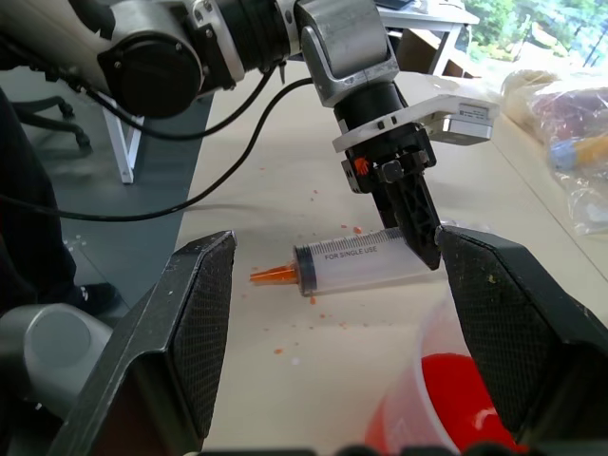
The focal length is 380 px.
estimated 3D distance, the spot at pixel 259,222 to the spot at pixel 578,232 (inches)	13.2
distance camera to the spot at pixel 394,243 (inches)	10.7
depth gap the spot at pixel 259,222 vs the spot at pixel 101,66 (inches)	4.1
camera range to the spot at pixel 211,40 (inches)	9.7
